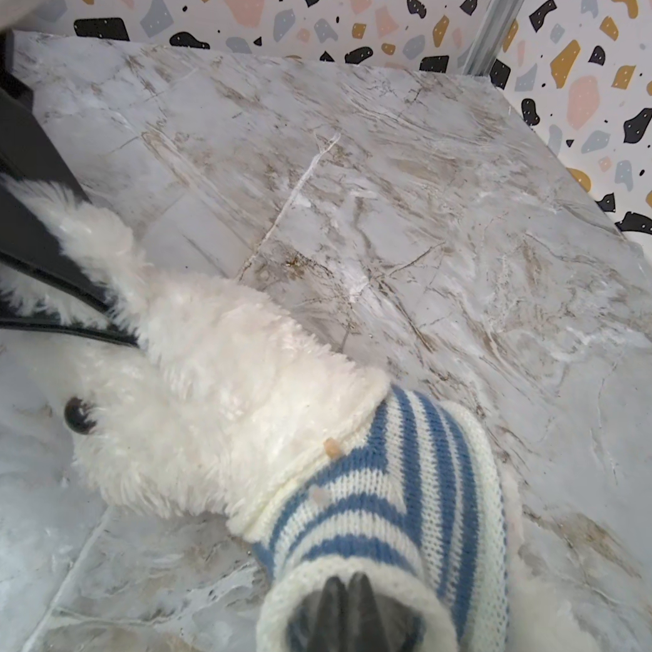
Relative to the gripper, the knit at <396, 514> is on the right.
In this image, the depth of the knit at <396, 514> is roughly 11.8 cm.
